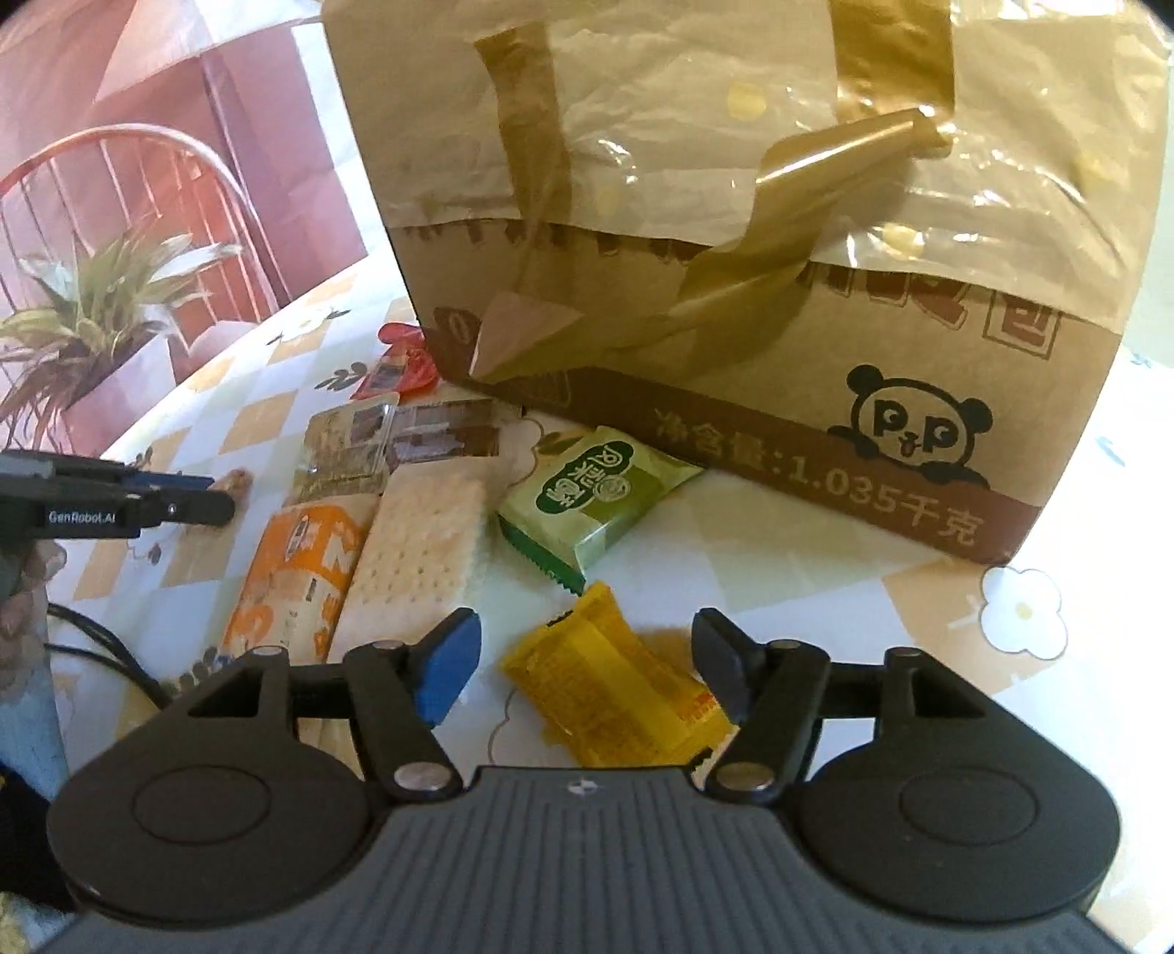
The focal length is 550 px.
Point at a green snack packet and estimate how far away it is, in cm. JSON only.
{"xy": [577, 505], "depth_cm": 19.4}
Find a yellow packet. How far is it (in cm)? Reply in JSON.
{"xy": [650, 707], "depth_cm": 12.6}
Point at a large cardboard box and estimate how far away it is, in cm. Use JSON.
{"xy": [609, 190], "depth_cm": 14.8}
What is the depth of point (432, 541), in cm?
19.2
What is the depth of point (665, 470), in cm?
20.7
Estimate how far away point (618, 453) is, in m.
0.211
